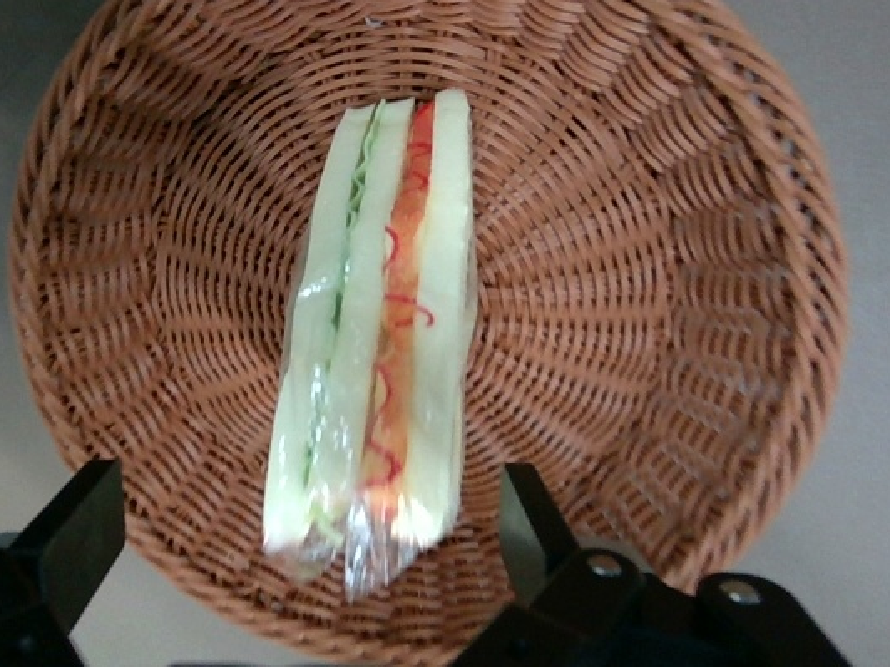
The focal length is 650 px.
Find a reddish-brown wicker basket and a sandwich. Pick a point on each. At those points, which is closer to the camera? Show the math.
Reddish-brown wicker basket: at (131, 249), depth ≈ 27.7 cm
Sandwich: at (373, 350), depth ≈ 17.9 cm
Compare the depths: 17.9 < 27.7
Answer: sandwich
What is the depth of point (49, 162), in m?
0.232
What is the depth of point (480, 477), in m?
0.283
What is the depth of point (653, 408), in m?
0.257
